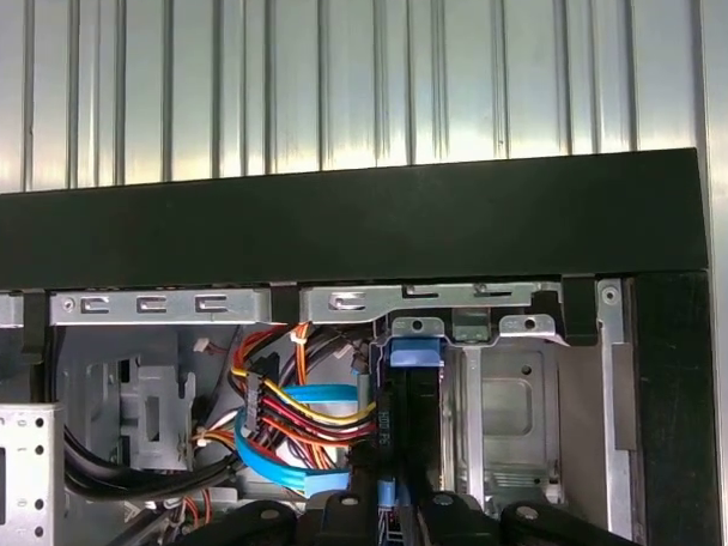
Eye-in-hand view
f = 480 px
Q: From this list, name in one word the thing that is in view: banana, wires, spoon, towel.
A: Wires
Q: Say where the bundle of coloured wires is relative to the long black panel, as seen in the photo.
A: The bundle of coloured wires is below the long black panel.
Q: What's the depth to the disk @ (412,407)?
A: about 162 mm
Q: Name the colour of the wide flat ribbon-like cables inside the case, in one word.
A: Blue
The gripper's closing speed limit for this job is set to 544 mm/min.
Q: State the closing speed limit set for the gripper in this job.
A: The gripper's closing speed limit is 544 mm/min.
